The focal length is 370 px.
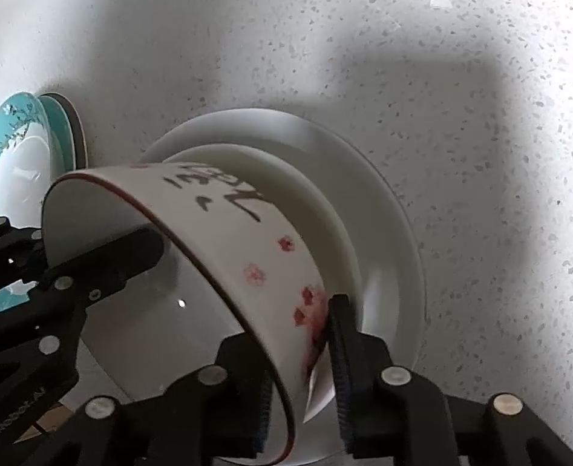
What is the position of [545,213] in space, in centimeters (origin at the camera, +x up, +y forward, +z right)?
(0.7, 14.7, 12.4)

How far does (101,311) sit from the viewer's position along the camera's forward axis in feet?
0.495

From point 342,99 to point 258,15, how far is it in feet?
0.281

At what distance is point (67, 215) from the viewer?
0.413ft

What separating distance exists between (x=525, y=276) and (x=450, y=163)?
0.219 ft

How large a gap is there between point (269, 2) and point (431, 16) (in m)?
0.102

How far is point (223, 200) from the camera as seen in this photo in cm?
10.1

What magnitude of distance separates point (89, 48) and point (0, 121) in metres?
0.115

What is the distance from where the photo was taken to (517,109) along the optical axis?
0.497 ft

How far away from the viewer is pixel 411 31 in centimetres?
17.1

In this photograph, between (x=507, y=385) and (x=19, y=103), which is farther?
(x=19, y=103)

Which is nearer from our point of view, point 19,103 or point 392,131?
point 392,131

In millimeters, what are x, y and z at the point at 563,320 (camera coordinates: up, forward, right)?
(-45, 142, 135)

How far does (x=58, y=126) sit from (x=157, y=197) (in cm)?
22.4

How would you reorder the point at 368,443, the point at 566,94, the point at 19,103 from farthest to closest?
1. the point at 19,103
2. the point at 566,94
3. the point at 368,443

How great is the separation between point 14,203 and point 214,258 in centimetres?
33.1

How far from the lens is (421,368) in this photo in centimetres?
16.9

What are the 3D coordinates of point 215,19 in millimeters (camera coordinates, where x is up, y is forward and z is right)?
(145, 221, -50)

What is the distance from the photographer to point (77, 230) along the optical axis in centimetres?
13.0

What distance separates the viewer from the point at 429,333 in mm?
168

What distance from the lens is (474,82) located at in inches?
6.28

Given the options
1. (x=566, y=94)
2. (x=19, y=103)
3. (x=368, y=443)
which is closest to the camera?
(x=368, y=443)

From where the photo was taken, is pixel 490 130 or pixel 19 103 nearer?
pixel 490 130
